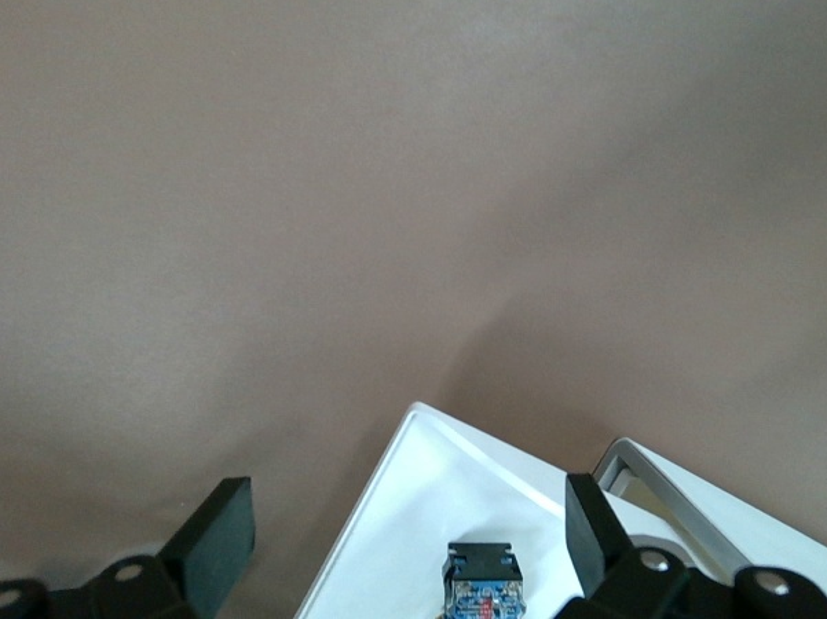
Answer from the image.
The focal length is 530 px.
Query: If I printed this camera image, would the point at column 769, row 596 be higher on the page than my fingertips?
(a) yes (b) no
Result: (b)
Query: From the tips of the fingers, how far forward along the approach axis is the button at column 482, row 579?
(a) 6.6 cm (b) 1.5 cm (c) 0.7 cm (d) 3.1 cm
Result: (a)
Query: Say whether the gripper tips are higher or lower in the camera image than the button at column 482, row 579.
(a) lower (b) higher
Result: (b)
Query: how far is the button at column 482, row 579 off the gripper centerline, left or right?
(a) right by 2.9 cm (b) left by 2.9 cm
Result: (a)
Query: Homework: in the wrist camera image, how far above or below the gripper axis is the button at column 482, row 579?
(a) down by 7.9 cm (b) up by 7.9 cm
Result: (a)
